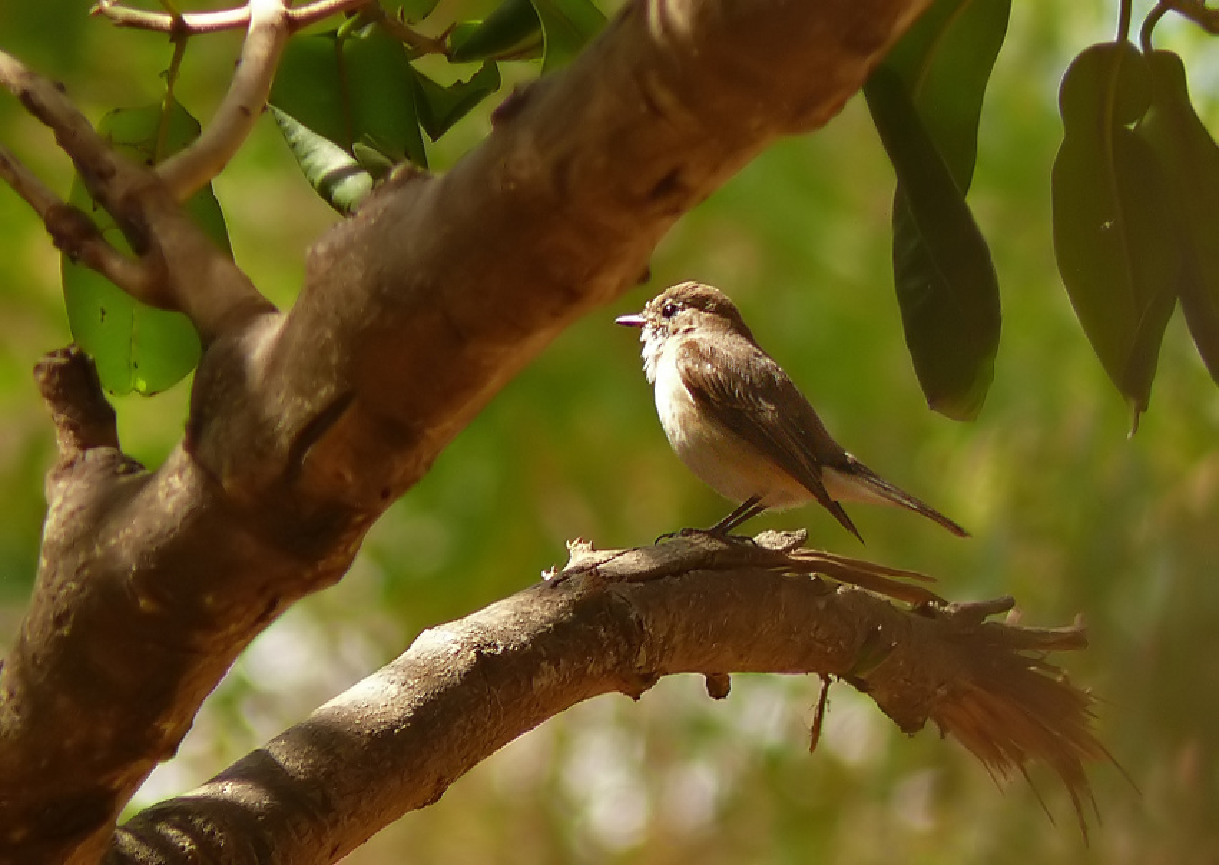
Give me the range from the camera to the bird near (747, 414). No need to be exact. around 534 mm
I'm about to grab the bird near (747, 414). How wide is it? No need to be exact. around 39 mm
